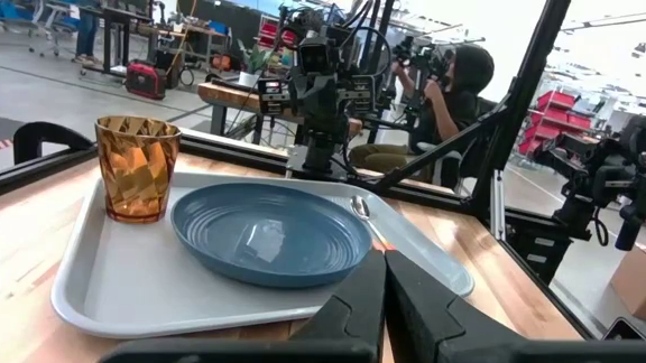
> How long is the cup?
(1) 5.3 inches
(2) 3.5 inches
1
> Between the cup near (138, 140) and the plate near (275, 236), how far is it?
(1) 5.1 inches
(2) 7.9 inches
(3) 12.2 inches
2
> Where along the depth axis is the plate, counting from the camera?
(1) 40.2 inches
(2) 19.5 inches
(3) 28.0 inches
2
